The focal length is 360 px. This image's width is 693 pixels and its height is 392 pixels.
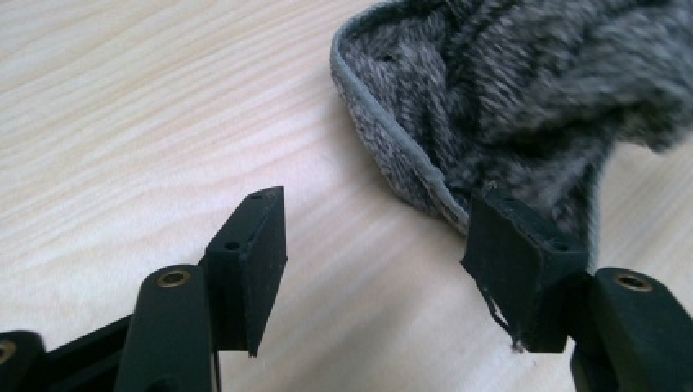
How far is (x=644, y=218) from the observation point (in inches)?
5.94

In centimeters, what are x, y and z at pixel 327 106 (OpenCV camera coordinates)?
(-0.9, -4.1, 16.3)

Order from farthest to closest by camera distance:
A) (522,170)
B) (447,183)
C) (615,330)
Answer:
(447,183), (522,170), (615,330)

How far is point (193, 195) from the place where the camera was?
0.14m

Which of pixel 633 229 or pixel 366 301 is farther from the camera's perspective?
pixel 633 229

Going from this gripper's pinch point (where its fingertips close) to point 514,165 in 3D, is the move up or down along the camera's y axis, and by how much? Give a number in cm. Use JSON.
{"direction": "up", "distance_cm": 1.8}

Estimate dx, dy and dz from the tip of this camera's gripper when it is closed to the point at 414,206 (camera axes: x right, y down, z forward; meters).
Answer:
(0.018, -0.003, 0.030)

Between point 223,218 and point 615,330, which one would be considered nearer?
point 615,330

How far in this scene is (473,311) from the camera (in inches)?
4.98

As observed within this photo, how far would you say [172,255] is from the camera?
126 mm

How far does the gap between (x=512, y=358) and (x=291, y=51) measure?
16.3cm

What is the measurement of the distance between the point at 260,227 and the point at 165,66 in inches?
5.06

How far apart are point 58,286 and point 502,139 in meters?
0.17

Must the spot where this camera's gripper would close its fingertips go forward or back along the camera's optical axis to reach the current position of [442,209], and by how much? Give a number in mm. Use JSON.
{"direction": "forward", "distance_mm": 22}

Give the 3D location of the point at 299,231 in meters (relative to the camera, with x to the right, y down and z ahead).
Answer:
(-0.018, 0.013, 0.135)

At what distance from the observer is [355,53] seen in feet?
0.51

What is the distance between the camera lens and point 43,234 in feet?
0.41

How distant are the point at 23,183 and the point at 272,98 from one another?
3.98 inches

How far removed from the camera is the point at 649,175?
0.16 metres

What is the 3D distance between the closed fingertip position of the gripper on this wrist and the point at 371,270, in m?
0.03

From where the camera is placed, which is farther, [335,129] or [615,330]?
[335,129]

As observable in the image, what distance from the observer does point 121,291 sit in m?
0.12

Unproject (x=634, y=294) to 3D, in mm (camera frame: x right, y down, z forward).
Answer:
(50, 17, 61)

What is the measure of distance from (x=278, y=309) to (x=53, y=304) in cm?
7.3

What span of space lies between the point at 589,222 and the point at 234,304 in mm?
114

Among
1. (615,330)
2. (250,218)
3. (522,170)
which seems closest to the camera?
(615,330)

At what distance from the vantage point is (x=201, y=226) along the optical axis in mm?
132
